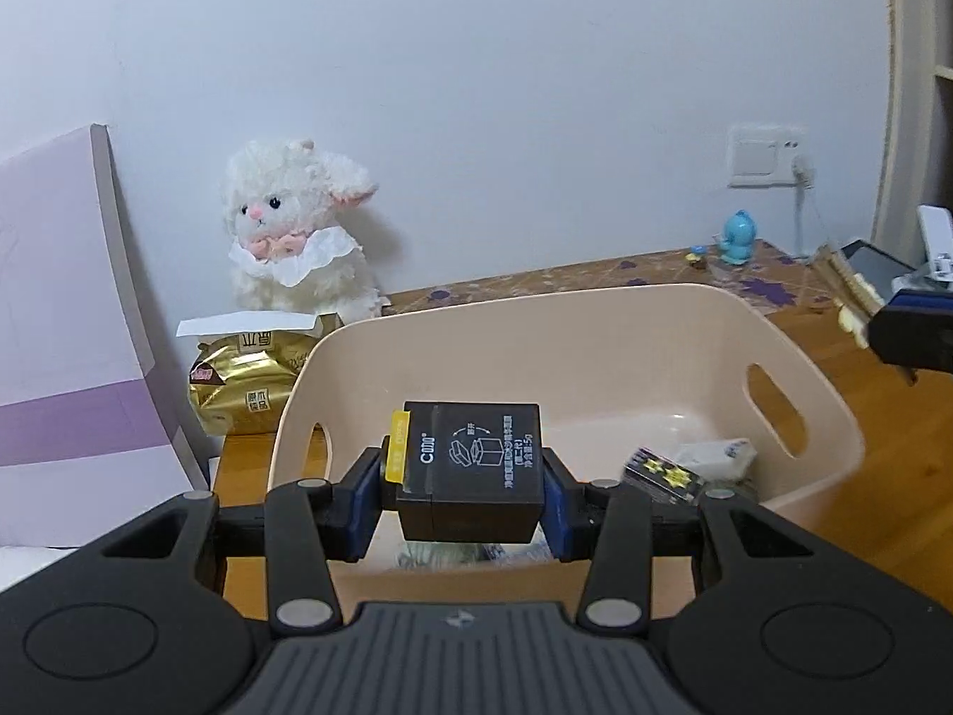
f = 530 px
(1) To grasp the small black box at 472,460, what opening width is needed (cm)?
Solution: 3.6
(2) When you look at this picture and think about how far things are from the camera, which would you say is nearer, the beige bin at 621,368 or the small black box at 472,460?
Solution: small black box
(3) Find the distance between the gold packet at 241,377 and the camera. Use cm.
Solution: 43.4
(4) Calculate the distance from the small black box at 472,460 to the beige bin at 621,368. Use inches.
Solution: 11.2
